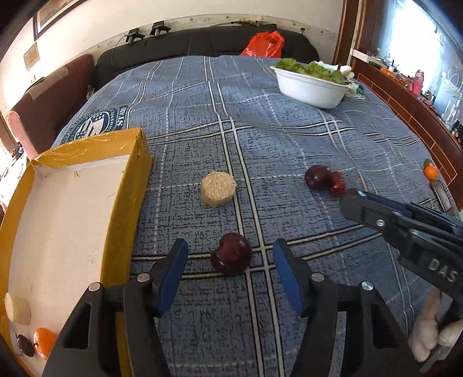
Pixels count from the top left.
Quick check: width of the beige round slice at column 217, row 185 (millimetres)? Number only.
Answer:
29
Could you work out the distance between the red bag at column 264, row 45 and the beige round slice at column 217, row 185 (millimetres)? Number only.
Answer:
1009
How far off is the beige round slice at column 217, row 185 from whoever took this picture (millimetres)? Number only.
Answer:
150
